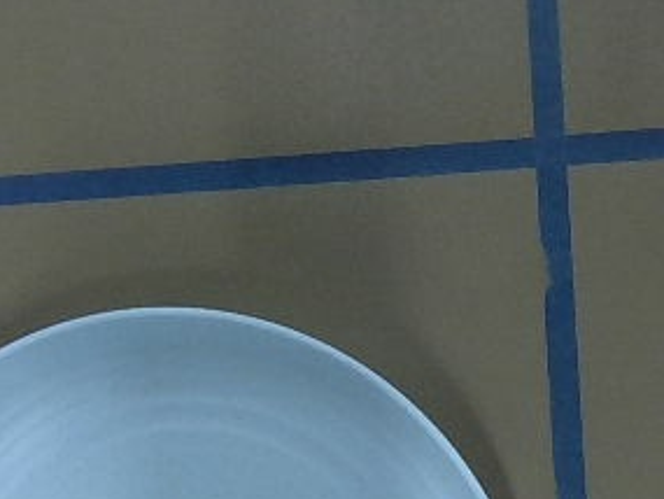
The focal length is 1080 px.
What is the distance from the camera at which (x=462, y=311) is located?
1.160 ft

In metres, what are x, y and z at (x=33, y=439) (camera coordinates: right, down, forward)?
(-0.098, 0.063, 0.361)

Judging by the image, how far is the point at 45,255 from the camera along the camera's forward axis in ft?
1.24

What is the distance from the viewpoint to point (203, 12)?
373mm

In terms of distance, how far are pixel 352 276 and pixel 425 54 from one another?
78mm

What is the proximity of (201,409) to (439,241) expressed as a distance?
0.10 metres

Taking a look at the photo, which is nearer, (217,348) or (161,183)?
(217,348)

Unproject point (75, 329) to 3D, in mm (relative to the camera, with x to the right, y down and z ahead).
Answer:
(-81, 26, 346)

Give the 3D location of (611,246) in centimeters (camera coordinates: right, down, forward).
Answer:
(9.1, -0.1, 34.7)

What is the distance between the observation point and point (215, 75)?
0.37m

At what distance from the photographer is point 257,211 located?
1.202 feet

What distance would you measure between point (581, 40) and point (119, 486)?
0.697 feet

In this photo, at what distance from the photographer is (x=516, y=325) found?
0.35m

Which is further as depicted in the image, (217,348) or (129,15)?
(129,15)

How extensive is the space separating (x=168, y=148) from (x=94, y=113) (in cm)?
2.9

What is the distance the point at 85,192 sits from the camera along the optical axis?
376 mm

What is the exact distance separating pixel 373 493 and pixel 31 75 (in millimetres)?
184

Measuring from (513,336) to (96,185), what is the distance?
0.494 ft

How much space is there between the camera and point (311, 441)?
351mm

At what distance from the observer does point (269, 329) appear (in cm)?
33.9

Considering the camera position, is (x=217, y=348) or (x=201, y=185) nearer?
(x=217, y=348)
